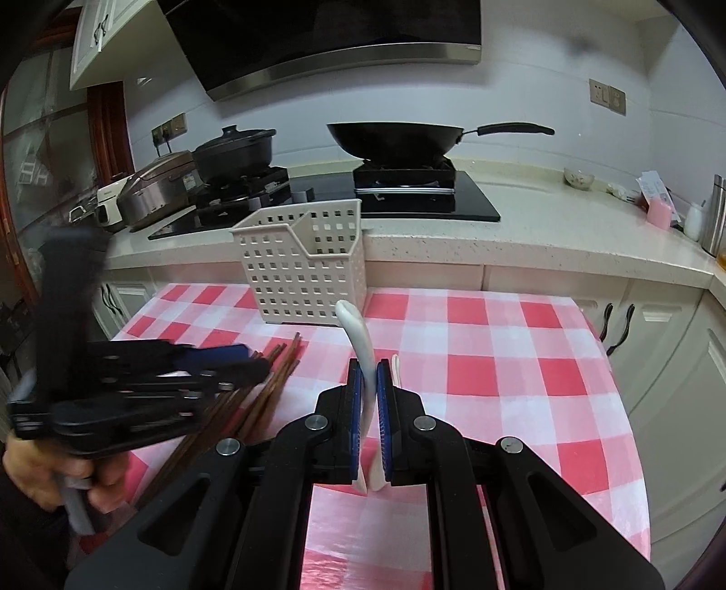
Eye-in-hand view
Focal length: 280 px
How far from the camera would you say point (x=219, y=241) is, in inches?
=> It's about 17.0 inches away.
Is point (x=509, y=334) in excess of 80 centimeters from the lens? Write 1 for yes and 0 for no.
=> 0
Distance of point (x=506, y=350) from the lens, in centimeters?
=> Close to 29.9 centimeters.
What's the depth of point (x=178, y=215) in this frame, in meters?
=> About 0.736 meters from the camera.
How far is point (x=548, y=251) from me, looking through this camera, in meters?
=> It's 0.318 meters away.
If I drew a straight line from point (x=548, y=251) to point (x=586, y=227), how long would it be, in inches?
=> It comes to 6.5 inches.
